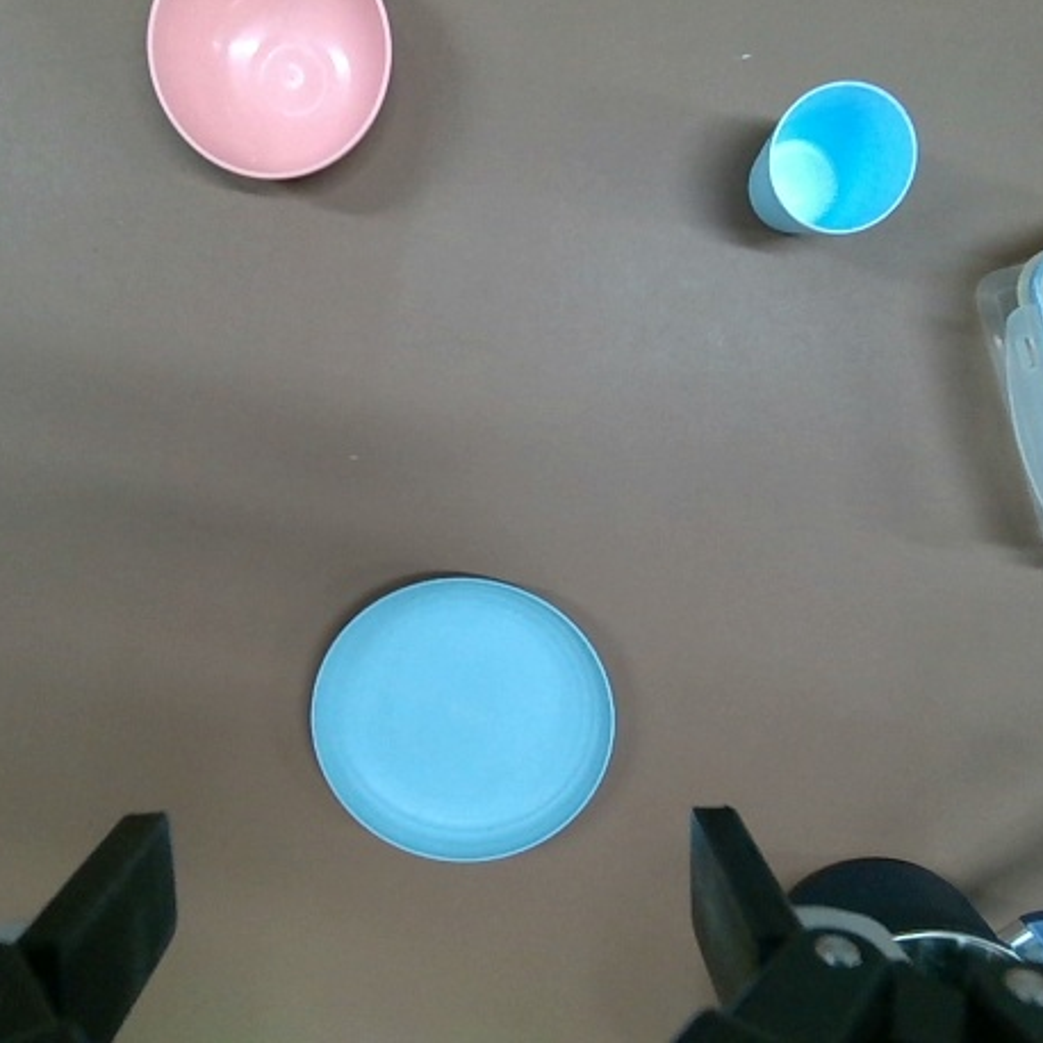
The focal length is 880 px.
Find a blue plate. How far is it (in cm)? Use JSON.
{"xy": [467, 723], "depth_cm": 60.3}
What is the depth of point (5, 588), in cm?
59.6
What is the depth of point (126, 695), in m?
0.608
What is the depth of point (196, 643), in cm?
60.0
